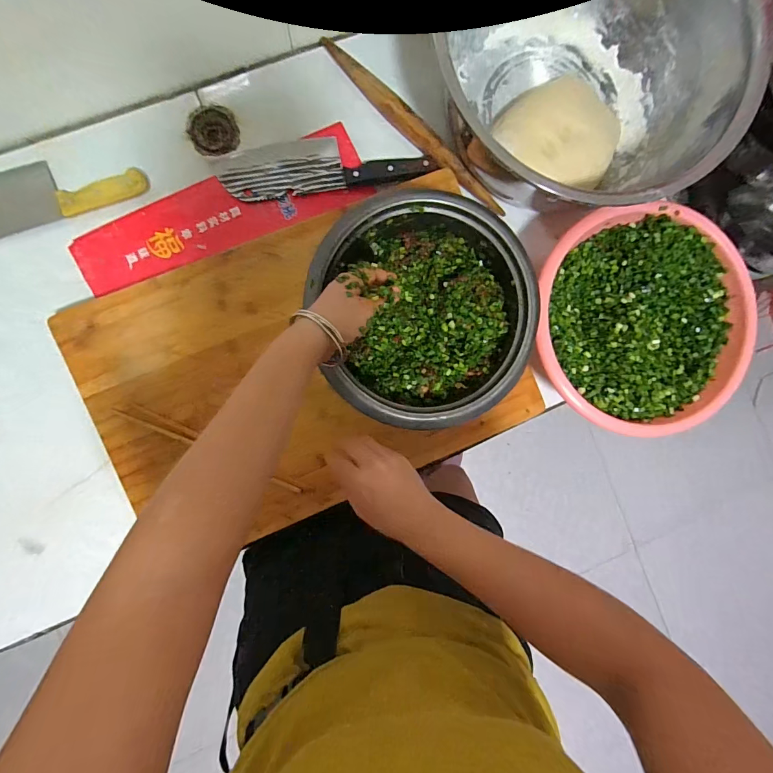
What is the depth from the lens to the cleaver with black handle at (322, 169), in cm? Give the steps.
Edge pixels: (222, 186), (427, 157)
Physical span parallel to the image plane ≈ 28.5 cm
Span in the image = √((427 − 222)² + (186 − 157)²) = 207 px
Focal length ≈ 390 px
Distance from the camera = focal length × physical span ÷ span in the image = 390 × 28.5 ÷ 207 = 53.7 cm
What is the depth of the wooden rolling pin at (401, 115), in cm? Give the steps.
Edge pixels: (320, 39), (503, 214)
Physical span parallel to the image plane ≈ 35.0 cm
Span in the image = √((503 − 320)² + (214 − 39)²) = 253 px
Distance from the camera = focal length × physical span ÷ span in the image = 390 × 35.0 ÷ 253 = 54.0 cm
